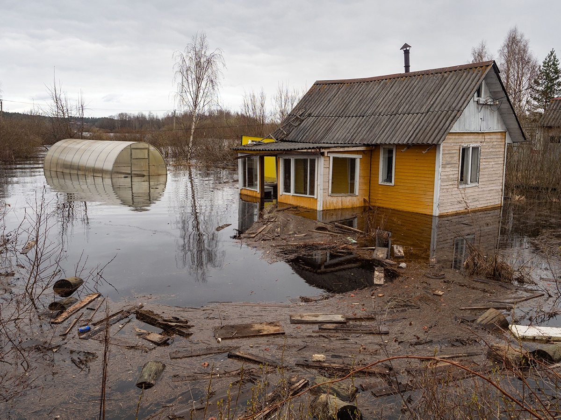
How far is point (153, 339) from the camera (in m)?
6.277
